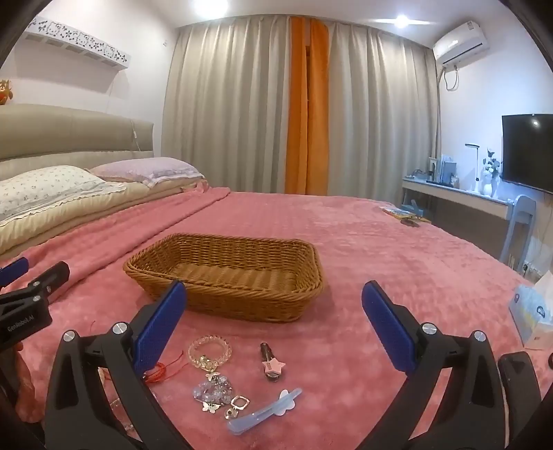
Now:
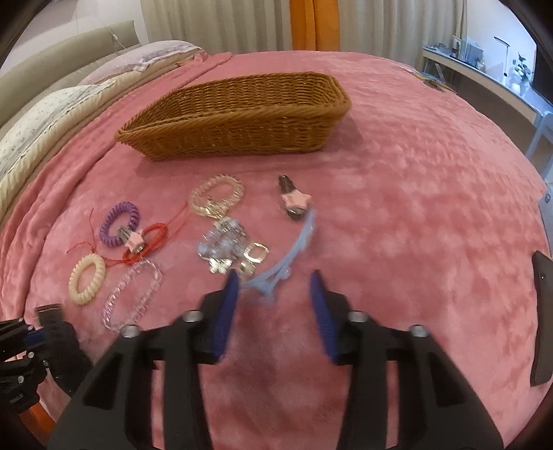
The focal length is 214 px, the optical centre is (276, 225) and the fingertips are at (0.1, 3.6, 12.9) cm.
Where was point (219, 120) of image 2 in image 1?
[217, 293]
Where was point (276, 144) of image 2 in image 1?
[261, 315]
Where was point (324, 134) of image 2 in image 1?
[301, 310]
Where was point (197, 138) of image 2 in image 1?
[195, 297]
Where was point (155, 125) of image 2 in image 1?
[161, 277]
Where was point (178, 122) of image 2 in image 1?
[181, 283]
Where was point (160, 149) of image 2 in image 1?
[161, 293]
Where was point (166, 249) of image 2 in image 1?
[165, 385]
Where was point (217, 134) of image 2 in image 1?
[213, 300]
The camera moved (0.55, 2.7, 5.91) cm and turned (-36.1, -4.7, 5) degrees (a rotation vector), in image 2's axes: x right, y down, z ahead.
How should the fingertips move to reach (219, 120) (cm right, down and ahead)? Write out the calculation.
Same point in image 1: (217, 293)
Lens distortion: too large to triangulate
Depth by eye: about 17.3 cm
Right of the camera: about -5.1 cm
Down from the camera: about -9.5 cm
From the fingertips = (right, down, depth) - fingertips = (-5.1, -9.5, 17.3) - (0.1, 3.6, 12.9) = (-5.2, -13.1, 4.4) cm
Would closing now pinch that exact spot? no
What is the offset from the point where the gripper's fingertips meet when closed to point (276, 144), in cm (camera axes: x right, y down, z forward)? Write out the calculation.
Same point in image 1: (261, 315)
Lens distortion: too large to triangulate
Depth by eye: about 21.0 cm
Right of the camera: about 0.0 cm
Down from the camera: about -8.3 cm
From the fingertips = (right, down, depth) - fingertips = (0.0, -8.3, 21.0) - (0.1, 3.6, 12.9) = (-0.1, -11.9, 8.1) cm
Would closing now pinch that exact spot? no
